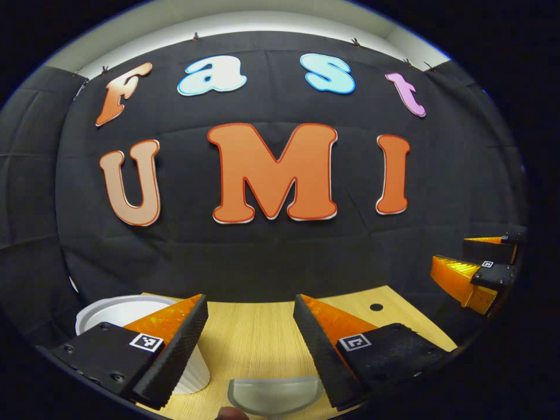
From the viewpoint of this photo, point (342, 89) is 292 millimetres away.
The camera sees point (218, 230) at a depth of 328 millimetres.
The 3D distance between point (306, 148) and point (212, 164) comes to 167 millimetres.
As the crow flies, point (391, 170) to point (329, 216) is 179 millimetres.
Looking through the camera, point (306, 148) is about 310 millimetres away.
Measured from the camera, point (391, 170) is 336 millimetres away.
